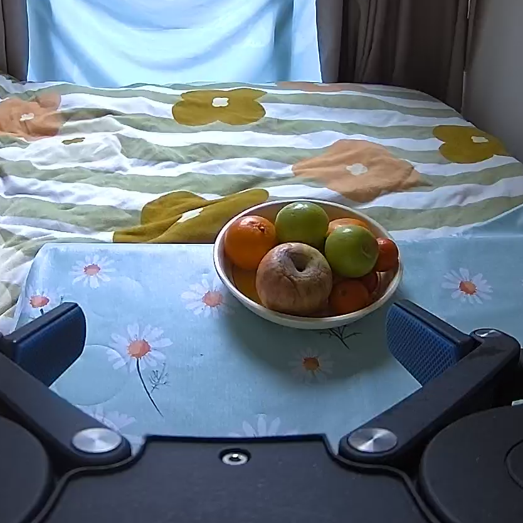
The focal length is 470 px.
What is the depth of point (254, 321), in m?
0.452
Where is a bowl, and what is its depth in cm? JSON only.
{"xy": [390, 281], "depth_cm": 45.8}
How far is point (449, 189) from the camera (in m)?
0.963
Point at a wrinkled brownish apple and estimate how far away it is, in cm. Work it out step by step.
Location: (292, 273)
Endpoints: (257, 272), (331, 284)
Span in the image = √((331 − 257)² + (284 − 272)²) = 75 px
True span ≈ 7.0 cm
Depth = focal length × true span / span in the image = 470 × 7.0 / 75 = 43.9 cm
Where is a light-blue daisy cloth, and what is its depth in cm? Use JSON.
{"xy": [174, 358], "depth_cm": 41.4}
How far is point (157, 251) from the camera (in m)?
0.541
